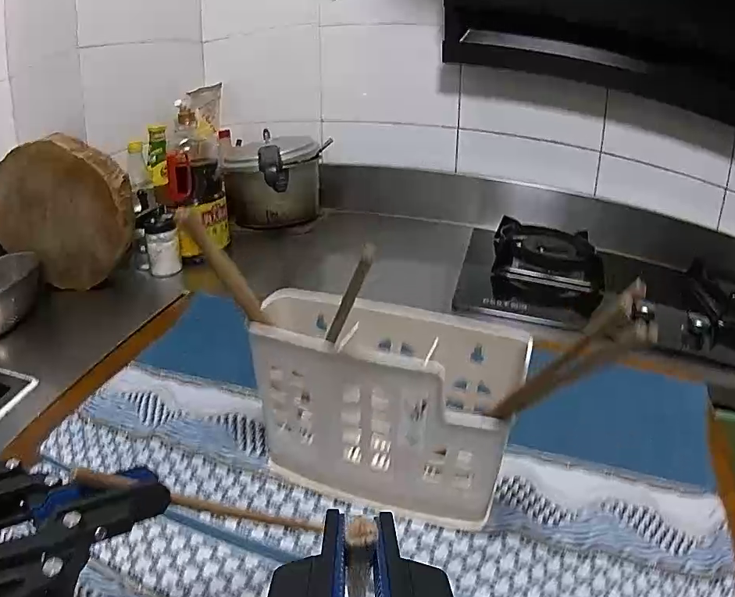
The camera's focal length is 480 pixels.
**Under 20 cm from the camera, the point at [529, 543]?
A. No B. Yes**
A. No

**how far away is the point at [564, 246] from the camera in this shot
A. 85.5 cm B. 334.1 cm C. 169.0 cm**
A. 85.5 cm

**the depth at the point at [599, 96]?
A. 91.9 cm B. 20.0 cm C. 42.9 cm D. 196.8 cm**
A. 91.9 cm

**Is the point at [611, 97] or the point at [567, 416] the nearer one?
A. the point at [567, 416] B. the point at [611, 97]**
A. the point at [567, 416]

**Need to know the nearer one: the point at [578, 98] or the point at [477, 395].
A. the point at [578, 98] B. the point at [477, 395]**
B. the point at [477, 395]

